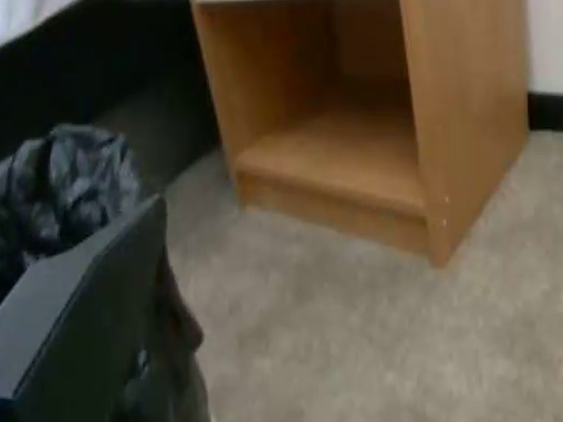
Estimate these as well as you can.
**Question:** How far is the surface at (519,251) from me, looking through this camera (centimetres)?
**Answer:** about 66.6 centimetres

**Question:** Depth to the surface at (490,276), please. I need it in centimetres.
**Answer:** about 64.9 centimetres

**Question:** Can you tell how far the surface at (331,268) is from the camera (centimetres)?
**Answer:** about 75.5 centimetres

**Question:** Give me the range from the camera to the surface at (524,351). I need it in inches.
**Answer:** about 21.9 inches

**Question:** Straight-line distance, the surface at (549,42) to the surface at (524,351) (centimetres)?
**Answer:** about 42.5 centimetres

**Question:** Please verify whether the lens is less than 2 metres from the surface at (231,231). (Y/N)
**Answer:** Y

